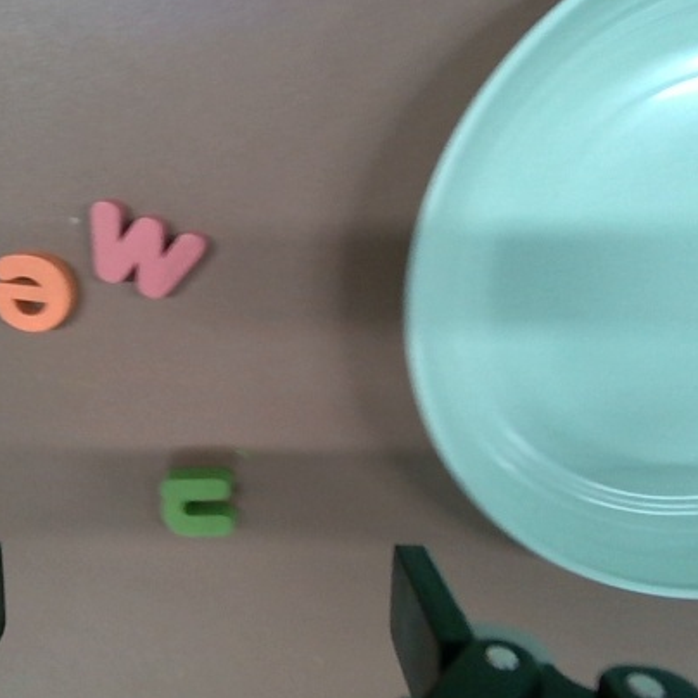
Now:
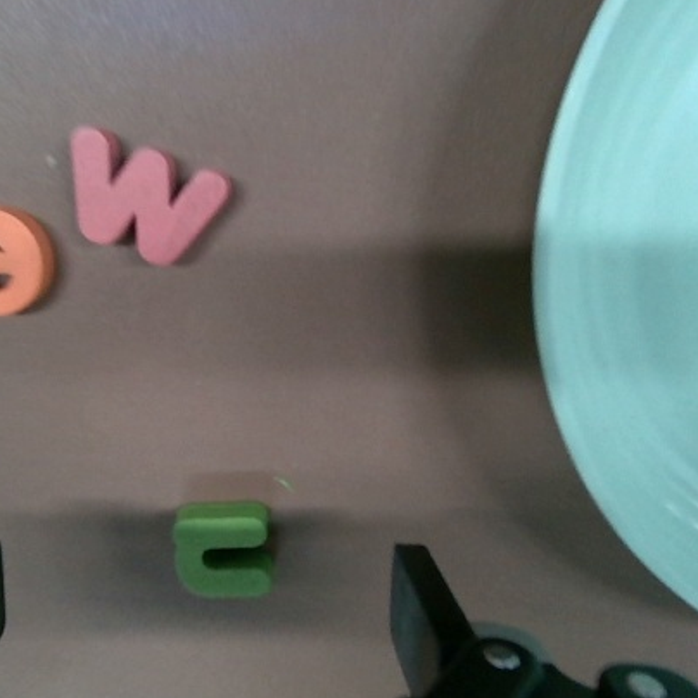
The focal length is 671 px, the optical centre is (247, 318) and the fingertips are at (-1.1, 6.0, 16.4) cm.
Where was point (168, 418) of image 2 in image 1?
[157, 405]
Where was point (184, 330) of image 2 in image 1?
[170, 343]
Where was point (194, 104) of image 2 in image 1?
[182, 177]
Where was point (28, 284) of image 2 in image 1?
[57, 309]
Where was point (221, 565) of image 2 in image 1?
[196, 513]
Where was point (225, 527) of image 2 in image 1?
[198, 485]
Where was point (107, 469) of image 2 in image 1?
[112, 441]
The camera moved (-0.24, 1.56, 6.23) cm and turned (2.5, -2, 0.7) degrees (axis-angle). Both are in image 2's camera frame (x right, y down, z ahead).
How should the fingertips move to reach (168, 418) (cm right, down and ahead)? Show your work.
In image 1: (157, 405)
Lens distortion: small
Corrected for the turn = (157, 405) rotated by (-2.5, 2, -0.7) degrees = (181, 436)
Shift in y = 436 - 418 = 18 px
Pixels from centre = 436 - 318 = 118 px
Depth = (focal length * move down - pixels from centre * move ahead) / shift = (671 * 1.56 - 118 * 6.23) / 18 = (1046.76 - 735.14) / 18 = 311.62 / 18 = 17.3 cm
Right of the camera = (x - centre x) * depth / focal length = (168 - 247) * 17.3 / 671 = -2.0 cm
Down from the camera = (y - centre y) * depth / focal length = (418 - 318) * 17.3 / 671 = 2.6 cm
From the fingertips = (right, down, depth) - fingertips = (-2.0, 2.6, 17.3) - (-1.1, 6.0, 16.4) = (-0.9, -3.4, 0.9) cm
If I closed now, would that point be between the fingertips? no
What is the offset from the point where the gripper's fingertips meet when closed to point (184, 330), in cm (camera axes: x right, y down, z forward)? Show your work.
In image 1: (170, 343)
Lens distortion: small
Corrected for the turn = (170, 343) rotated by (-2.5, 2, -0.7) degrees = (194, 373)
Shift in y = 373 - 330 = 43 px
Pixels from centre = 373 - 318 = 55 px
Depth = (focal length * move down - pixels from centre * move ahead) / shift = (671 * 1.56 - 55 * 6.23) / 43 = (1046.76 - 342.65) / 43 = 704.11 / 43 = 16.4 cm
Right of the camera = (x - centre x) * depth / focal length = (184 - 247) * 16.4 / 671 = -1.5 cm
Down from the camera = (y - centre y) * depth / focal length = (330 - 318) * 16.4 / 671 = 0.3 cm
From the fingertips = (right, down, depth) - fingertips = (-1.5, 0.3, 16.4) - (-1.1, 6.0, 16.4) = (-0.4, -5.7, 0.0) cm
If I closed now, would that point be between the fingertips? no
